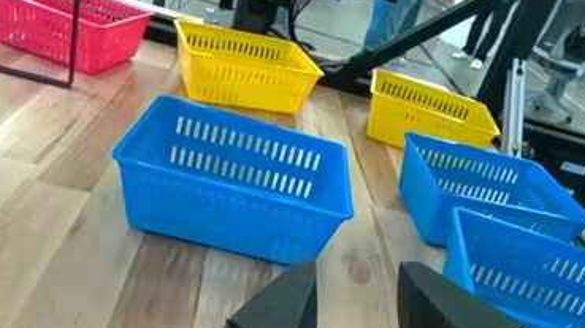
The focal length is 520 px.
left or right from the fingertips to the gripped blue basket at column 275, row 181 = Left.
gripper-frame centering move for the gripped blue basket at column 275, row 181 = Left: 49 mm, then down: 80 mm.
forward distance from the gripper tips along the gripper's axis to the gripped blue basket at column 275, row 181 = 315 mm.
